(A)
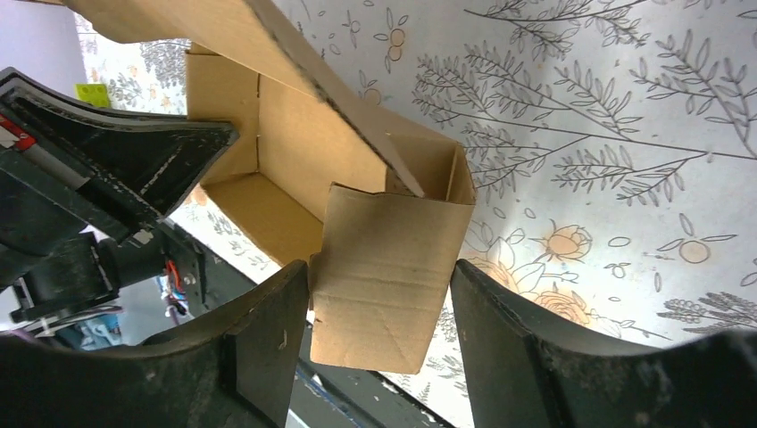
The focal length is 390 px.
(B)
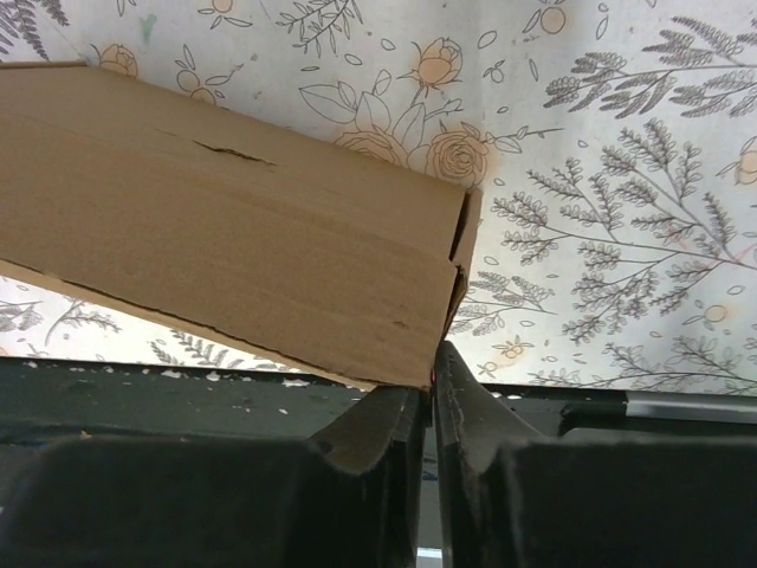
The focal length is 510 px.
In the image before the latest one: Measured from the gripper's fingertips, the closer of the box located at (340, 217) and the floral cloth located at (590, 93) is the box.
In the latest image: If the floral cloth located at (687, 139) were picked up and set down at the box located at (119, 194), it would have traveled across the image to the left.
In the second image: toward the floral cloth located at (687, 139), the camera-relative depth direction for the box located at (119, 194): farther
